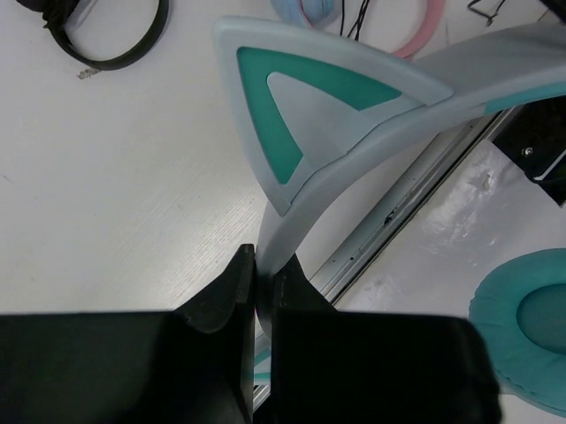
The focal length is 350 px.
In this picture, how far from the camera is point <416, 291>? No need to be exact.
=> 43cm
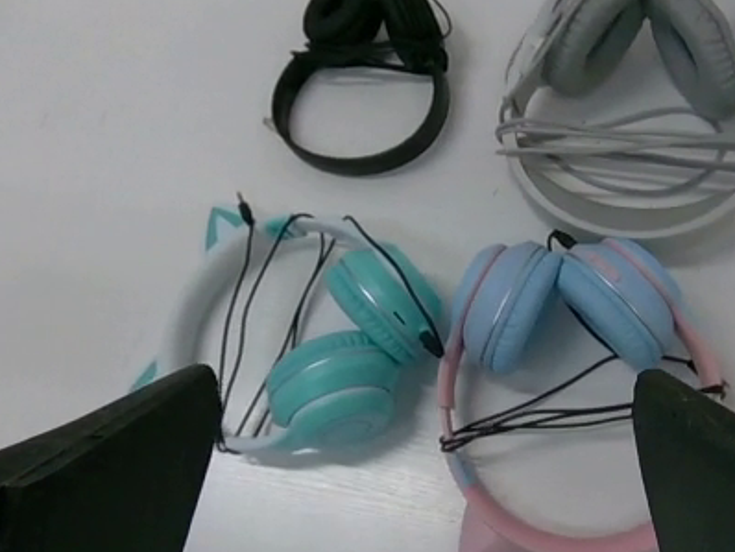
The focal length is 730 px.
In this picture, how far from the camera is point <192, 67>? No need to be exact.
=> 69cm
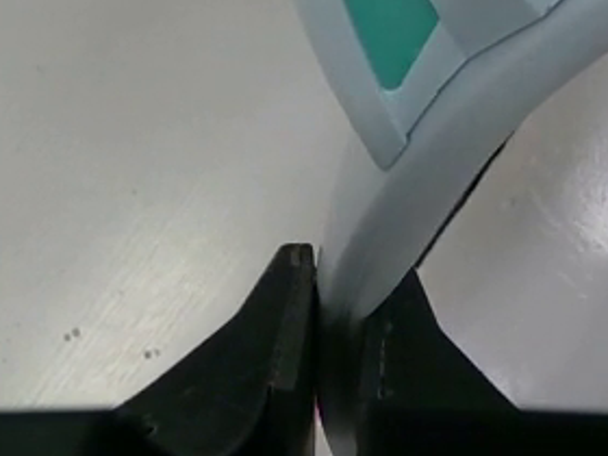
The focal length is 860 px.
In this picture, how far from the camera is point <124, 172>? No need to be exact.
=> 47cm
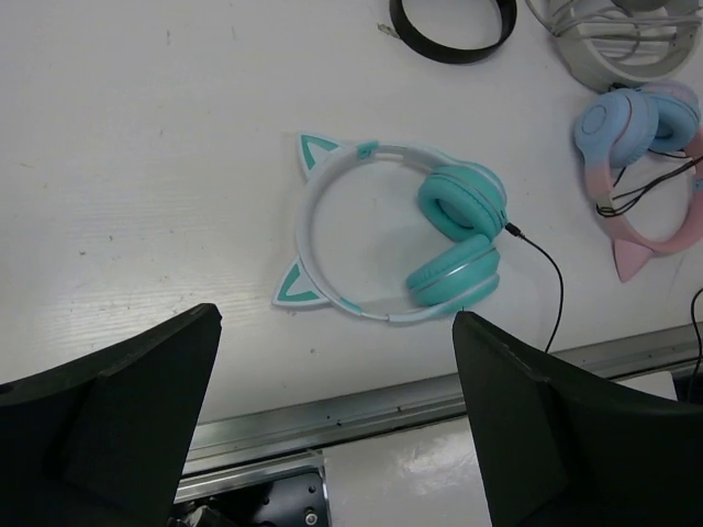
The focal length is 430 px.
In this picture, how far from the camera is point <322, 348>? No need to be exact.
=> 41cm
